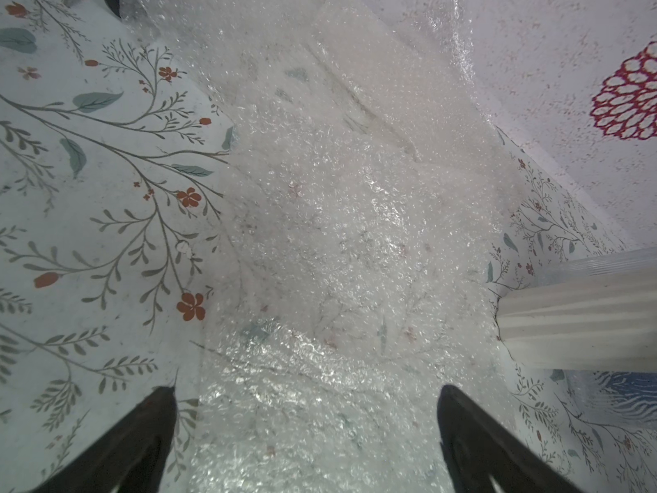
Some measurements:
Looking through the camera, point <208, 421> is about 163 mm away.
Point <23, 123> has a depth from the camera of 164 mm.
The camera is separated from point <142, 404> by 80 mm.
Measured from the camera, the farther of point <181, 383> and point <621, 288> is point <621, 288>.
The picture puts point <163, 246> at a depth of 180 mm.
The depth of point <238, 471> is 162 mm.
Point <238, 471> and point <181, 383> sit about 60 mm from each other.
